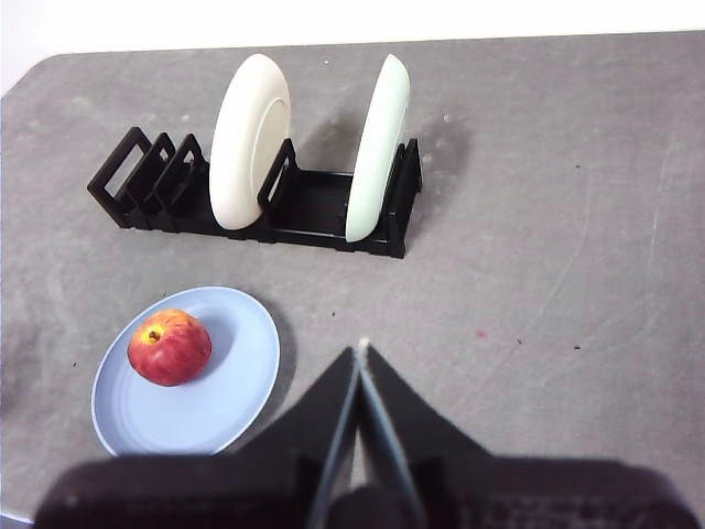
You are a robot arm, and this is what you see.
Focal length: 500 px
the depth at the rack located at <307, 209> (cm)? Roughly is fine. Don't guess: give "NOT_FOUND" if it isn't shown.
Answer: It's about 63 cm away.
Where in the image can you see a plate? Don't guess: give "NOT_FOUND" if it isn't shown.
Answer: <209, 401>
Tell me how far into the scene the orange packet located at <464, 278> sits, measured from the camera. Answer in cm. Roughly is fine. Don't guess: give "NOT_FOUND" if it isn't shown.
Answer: NOT_FOUND
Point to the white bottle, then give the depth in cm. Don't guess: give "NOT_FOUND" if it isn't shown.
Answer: NOT_FOUND
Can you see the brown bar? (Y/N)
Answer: N
